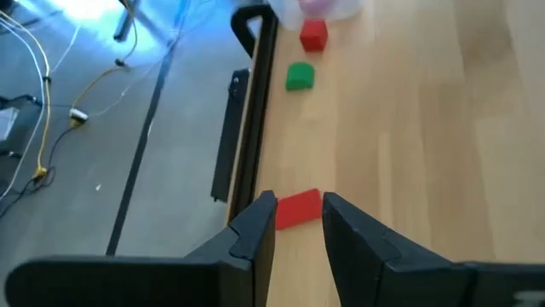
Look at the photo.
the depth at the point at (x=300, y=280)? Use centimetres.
Around 28.8 cm

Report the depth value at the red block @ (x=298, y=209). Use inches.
Around 12.0 in

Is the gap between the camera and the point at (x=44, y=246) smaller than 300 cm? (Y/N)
Y

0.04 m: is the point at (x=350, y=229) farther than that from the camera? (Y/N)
Y

